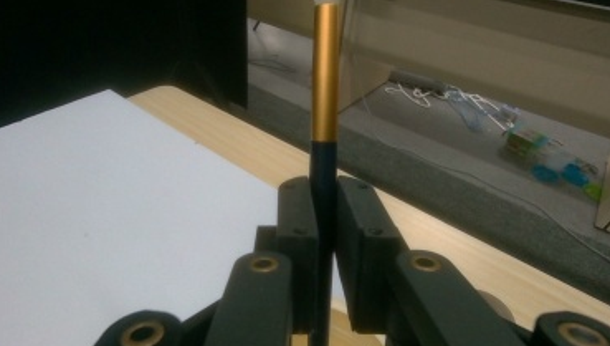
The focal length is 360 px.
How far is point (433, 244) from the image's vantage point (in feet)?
1.21

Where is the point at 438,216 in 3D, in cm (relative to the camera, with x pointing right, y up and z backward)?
(50.1, -16.2, -136.9)

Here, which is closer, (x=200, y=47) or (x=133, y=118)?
(x=133, y=118)

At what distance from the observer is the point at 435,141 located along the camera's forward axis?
173.1 cm

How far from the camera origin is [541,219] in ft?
4.61

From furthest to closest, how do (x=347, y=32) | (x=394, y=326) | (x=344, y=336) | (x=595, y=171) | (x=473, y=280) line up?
(x=595, y=171) > (x=347, y=32) > (x=473, y=280) > (x=344, y=336) > (x=394, y=326)

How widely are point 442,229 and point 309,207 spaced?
34.2cm

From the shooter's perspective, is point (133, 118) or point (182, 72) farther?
point (182, 72)

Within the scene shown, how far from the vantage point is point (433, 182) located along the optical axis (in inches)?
59.28

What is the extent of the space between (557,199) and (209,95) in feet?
4.87

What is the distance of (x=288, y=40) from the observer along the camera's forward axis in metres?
2.48

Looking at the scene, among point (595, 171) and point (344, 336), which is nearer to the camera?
point (344, 336)

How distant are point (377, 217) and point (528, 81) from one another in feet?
4.82

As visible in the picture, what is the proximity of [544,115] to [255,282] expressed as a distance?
1543 millimetres

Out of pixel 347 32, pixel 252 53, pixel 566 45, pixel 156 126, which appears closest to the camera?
pixel 156 126

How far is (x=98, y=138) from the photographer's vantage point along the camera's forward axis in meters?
0.42

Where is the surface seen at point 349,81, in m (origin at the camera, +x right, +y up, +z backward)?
(0.210, 0.432, -1.733)

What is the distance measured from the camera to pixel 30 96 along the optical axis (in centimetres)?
88.2

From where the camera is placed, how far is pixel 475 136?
1.80 metres

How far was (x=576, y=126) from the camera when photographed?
128.8 centimetres

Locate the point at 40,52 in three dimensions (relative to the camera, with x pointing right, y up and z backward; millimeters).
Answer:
(-654, 299, -860)

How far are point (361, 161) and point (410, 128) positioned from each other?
15.60 inches

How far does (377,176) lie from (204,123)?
1101 millimetres
